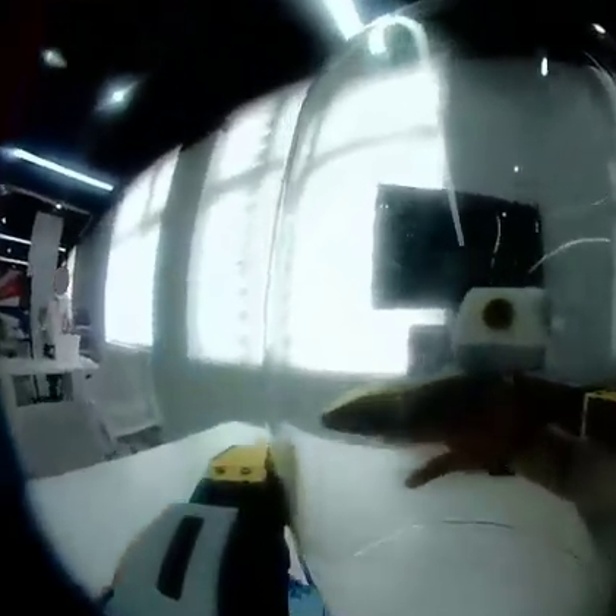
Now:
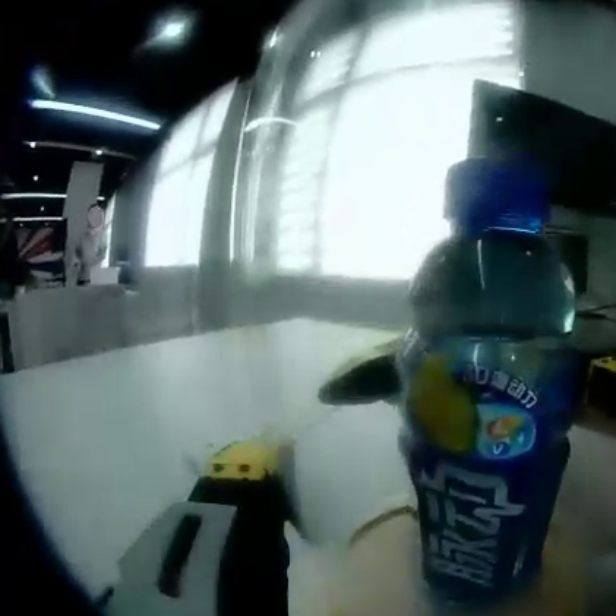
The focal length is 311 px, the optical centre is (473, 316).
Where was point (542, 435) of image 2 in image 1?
moved
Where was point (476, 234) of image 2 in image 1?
moved
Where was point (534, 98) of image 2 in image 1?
[438, 194]
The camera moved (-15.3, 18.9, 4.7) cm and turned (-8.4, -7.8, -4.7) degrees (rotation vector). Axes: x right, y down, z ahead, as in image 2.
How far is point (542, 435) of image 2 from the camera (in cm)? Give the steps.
Same point in image 1: it moved, so can't triangulate
Depth by eye: about 8.8 cm
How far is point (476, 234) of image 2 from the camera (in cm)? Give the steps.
Same point in image 1: it moved, so can't triangulate
Depth by eye: about 9.4 cm
